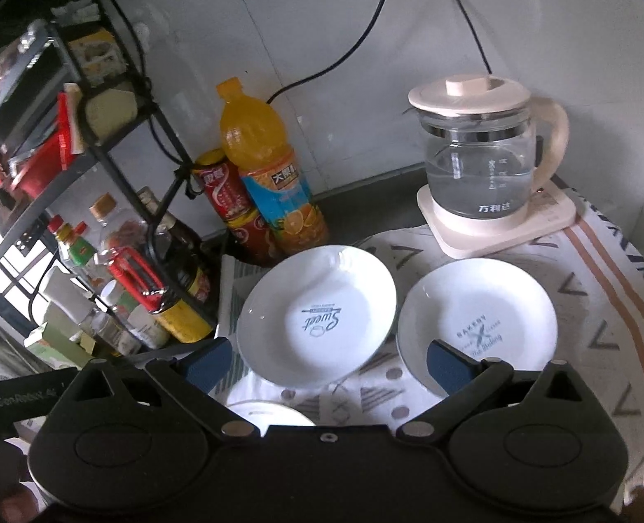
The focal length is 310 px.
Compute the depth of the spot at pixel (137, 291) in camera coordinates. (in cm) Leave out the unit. 33.3
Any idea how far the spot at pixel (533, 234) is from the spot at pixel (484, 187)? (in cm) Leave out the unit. 10.9
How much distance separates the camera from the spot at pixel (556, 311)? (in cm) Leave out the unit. 26.8
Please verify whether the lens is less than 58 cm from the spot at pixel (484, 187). yes
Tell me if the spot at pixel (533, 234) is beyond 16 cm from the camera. yes
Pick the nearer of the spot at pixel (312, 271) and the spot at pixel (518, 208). spot at pixel (518, 208)
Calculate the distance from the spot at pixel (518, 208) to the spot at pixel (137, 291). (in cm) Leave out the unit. 48.6
